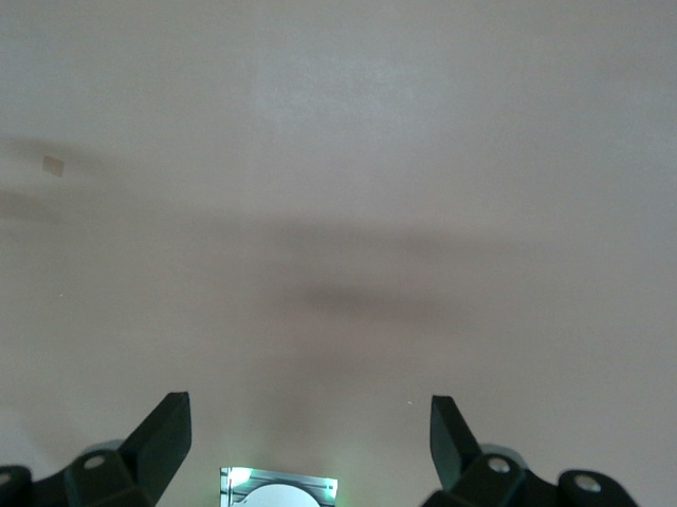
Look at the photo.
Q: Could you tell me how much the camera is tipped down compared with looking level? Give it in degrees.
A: 75
